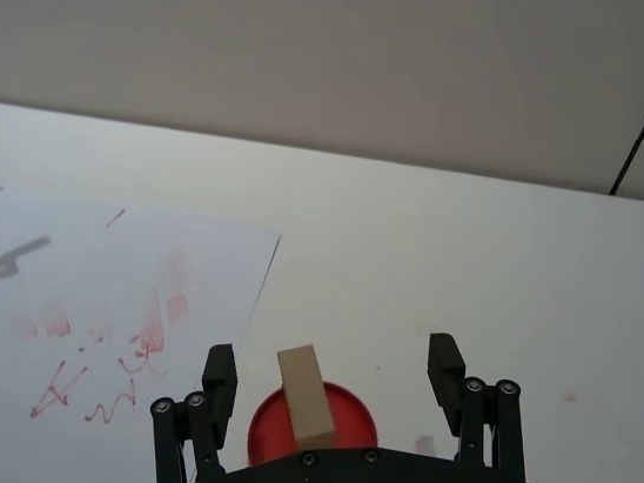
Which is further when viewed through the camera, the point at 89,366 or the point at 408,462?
the point at 89,366

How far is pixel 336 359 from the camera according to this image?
28.1 cm

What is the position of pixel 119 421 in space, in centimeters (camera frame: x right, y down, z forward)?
(-11.0, 9.8, 25.2)

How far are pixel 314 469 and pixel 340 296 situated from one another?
206 millimetres

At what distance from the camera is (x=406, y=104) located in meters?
0.386

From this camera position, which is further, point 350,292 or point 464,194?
point 464,194

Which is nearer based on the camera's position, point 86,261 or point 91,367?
point 91,367

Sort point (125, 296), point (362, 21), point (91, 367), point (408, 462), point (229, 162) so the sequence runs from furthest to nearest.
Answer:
point (229, 162), point (362, 21), point (125, 296), point (91, 367), point (408, 462)

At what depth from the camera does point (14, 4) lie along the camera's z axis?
429 millimetres

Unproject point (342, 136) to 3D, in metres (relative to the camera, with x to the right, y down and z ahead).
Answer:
(0.019, -0.096, 0.424)

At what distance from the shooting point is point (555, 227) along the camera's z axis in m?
0.352

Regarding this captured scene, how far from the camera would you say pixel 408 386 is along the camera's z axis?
0.887ft

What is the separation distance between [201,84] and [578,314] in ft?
1.202

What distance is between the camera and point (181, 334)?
29.0cm

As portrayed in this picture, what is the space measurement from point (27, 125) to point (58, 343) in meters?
0.268

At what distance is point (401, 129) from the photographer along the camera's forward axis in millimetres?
403

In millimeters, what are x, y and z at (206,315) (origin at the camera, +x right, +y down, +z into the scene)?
(-75, 48, 299)

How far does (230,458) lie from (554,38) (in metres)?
0.342

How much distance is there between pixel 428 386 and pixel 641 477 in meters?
0.114

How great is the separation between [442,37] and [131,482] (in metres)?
0.349

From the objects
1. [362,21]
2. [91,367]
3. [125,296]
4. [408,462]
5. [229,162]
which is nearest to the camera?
[408,462]

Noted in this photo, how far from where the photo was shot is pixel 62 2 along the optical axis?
415 mm

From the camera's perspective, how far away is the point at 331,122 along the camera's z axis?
1.372 ft
